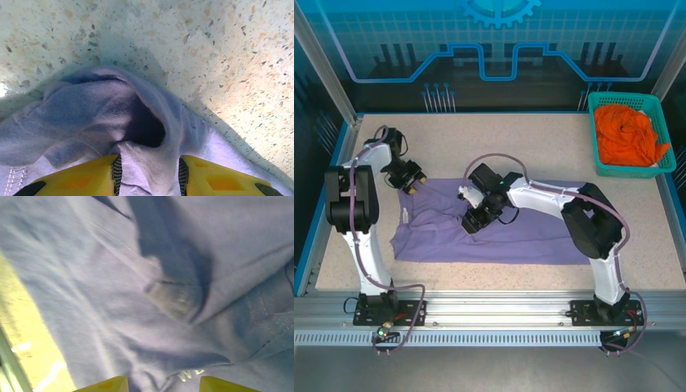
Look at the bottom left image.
Question: By how much should the gripper move forward to bring its tips level with the stitched hem seen at (270, 326)? In centimetres, please.
Answer: about 2.3 cm

Question: Per the end effector's camera, does it need to go up or down to point at the stitched hem seen at (270, 326)?
Answer: up

Question: What left-right shift would put the TCP in line with the stitched hem seen at (270, 326)? In centimetres, please.
Answer: 5.7 cm right

